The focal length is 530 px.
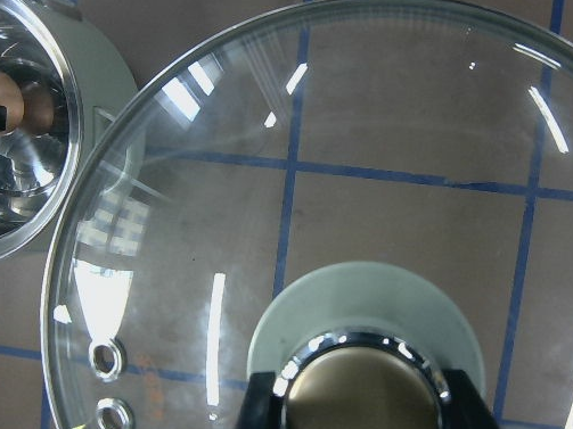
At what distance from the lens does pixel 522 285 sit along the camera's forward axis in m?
0.51

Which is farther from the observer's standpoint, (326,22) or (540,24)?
(540,24)

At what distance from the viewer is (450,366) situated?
5.92 inches

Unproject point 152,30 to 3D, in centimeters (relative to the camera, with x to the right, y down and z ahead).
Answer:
(-13.6, -18.7, 53.9)

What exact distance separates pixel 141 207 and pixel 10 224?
12.91 inches

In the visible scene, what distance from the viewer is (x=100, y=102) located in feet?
1.44

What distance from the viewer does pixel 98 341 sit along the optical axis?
21.9cm

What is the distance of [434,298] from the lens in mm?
155

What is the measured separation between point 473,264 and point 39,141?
441mm

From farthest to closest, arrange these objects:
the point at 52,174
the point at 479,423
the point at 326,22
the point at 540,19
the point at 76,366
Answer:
1. the point at 52,174
2. the point at 540,19
3. the point at 76,366
4. the point at 326,22
5. the point at 479,423

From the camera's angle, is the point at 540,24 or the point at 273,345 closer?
the point at 273,345

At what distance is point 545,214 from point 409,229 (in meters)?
0.13

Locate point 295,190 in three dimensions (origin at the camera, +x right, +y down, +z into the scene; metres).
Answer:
(0.009, -0.024, 0.529)

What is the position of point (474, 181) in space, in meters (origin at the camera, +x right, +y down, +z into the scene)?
(0.183, -0.032, 0.502)

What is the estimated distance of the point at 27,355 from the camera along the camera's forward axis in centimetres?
60.2

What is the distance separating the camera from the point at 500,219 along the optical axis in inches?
19.77

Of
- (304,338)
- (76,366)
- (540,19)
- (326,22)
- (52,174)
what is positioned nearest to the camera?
(304,338)

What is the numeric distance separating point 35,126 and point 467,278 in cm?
44.3

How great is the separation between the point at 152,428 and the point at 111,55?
363mm

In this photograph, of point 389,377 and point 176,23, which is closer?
point 389,377

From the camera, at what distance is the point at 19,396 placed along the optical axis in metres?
0.61

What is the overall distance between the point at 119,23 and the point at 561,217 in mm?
482

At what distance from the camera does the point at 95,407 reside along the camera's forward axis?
8.48 inches
